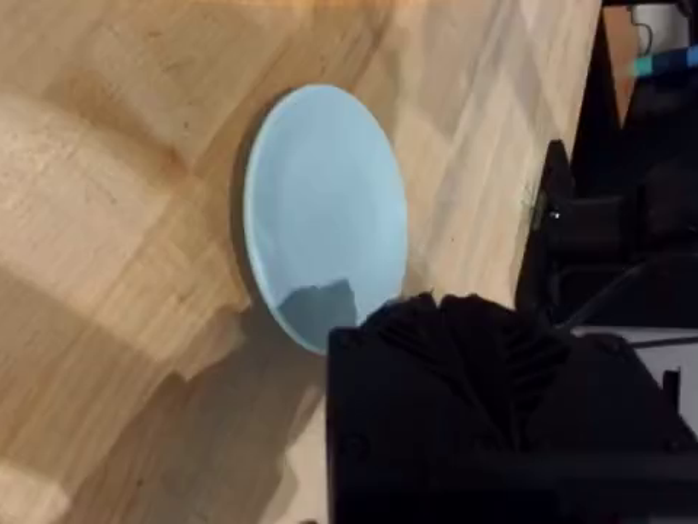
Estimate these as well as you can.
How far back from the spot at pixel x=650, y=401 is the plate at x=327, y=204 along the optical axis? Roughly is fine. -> 3 inches.
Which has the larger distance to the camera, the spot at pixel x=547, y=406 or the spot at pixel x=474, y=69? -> The spot at pixel x=474, y=69.
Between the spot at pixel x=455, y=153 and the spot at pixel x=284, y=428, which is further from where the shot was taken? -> The spot at pixel x=455, y=153.
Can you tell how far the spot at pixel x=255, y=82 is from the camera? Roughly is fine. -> 8 inches.
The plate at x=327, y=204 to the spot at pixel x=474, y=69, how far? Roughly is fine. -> 8 inches.
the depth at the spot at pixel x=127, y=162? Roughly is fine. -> 6 inches.
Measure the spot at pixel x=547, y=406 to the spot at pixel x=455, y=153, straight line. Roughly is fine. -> 9 inches.
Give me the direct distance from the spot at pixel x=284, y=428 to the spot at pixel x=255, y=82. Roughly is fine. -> 5 inches.
